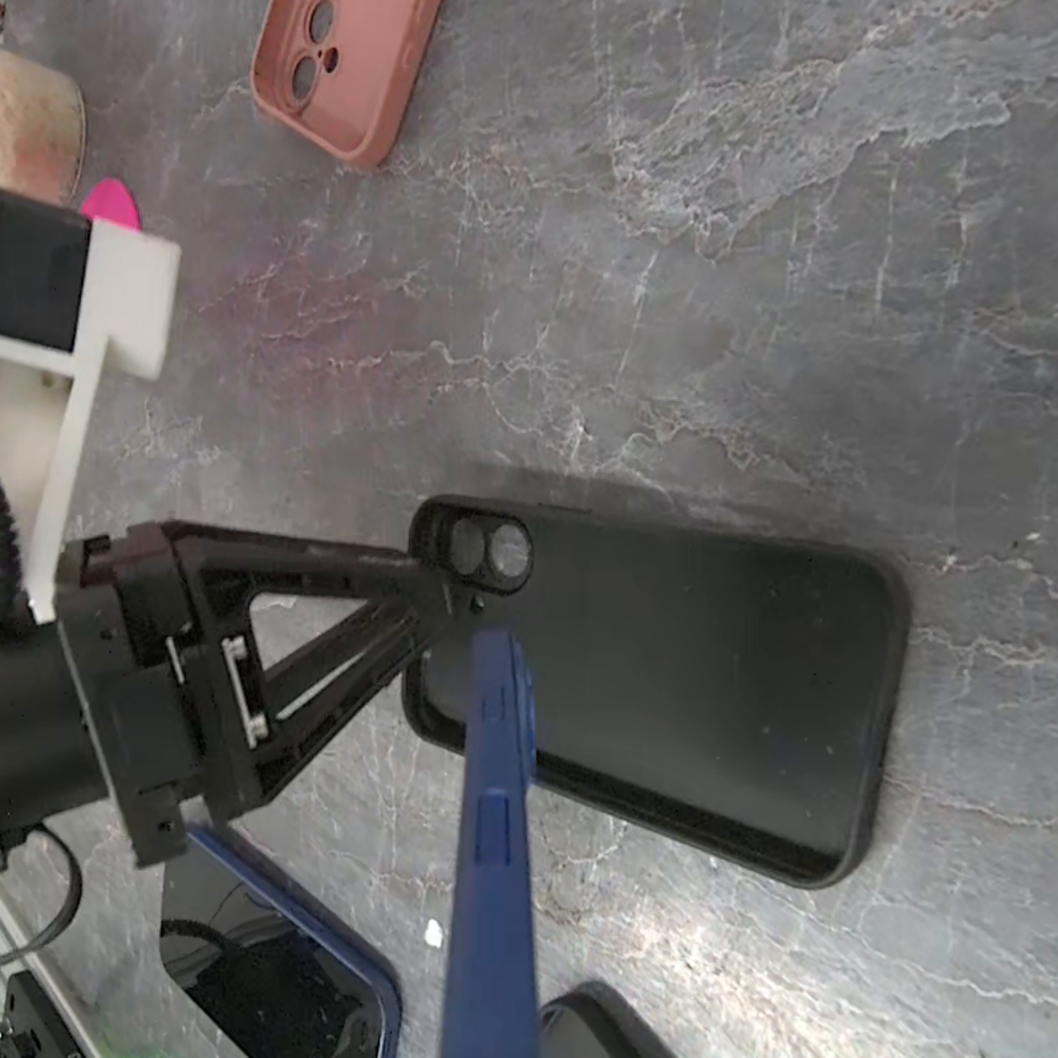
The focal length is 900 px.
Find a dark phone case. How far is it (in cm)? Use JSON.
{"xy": [714, 653], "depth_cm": 22.7}
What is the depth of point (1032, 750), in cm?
18.4
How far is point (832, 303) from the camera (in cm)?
20.6
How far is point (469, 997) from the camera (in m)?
0.07
